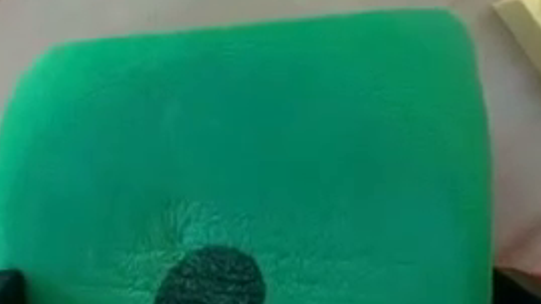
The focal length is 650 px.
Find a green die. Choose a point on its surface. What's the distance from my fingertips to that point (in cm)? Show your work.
Where the fingertips would meet: at (258, 295), depth ≈ 11.0 cm
Green die: at (244, 252), depth ≈ 10.0 cm
Forward = object depth - fingertip depth = 10.0 - 11.0 = -1.0 cm
Right of the fingertips ≈ -0.3 cm
Down from the fingertips ≈ -0.8 cm
Total distance = sqrt(forward^2 + right^2 + down^2) = sqrt((-1.0)^2 + (-0.3)^2 + (-0.8)^2) = 1.3 cm
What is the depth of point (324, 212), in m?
0.10
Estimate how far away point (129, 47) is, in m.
0.11
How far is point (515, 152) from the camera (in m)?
0.17
